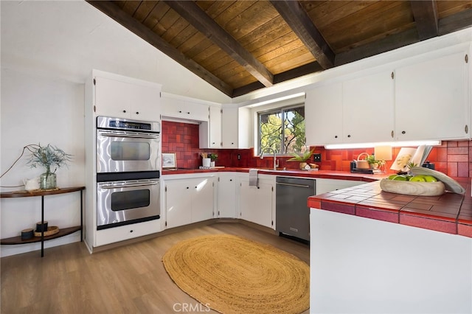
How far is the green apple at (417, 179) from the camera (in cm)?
118.5
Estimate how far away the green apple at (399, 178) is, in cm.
123.0
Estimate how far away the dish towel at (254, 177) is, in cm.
345.9
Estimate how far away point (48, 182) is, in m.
2.695
